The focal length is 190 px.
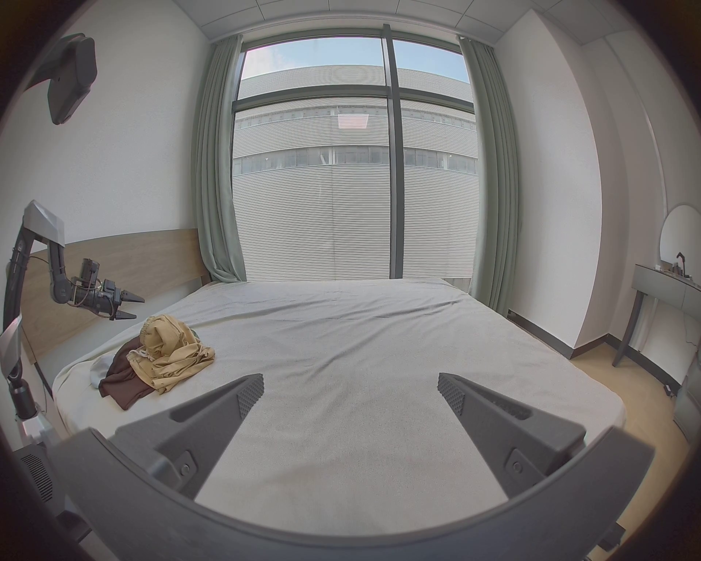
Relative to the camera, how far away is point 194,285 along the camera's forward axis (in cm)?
126.7

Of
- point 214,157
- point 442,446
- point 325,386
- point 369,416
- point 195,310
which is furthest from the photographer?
point 214,157

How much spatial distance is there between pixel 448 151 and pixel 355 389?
1.814 meters

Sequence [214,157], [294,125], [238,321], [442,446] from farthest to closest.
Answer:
[294,125]
[214,157]
[238,321]
[442,446]

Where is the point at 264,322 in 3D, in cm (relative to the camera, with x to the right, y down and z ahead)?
(-38.5, 18.6, 79.5)

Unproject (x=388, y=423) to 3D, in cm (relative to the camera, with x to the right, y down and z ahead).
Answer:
(8.2, 30.0, 33.5)

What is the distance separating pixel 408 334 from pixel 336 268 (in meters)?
1.024

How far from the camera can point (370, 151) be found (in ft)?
4.560

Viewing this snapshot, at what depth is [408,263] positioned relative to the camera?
4.940 feet

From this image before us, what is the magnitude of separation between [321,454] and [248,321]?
682mm

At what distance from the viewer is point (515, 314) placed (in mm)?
1391

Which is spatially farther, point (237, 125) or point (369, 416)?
point (237, 125)

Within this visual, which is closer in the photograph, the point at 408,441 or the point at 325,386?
the point at 408,441

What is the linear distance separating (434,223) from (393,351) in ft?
4.031

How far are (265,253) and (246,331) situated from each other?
38.75 inches

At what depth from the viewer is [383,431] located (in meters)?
0.317

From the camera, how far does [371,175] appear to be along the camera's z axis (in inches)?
56.67

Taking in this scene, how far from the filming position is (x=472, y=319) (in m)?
0.766

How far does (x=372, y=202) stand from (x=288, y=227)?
2.384ft

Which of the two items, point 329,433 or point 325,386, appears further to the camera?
point 325,386

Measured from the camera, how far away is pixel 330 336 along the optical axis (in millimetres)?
692

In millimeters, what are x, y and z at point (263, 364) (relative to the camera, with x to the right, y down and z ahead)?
(-267, 260, 527)

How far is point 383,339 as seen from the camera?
66.1cm
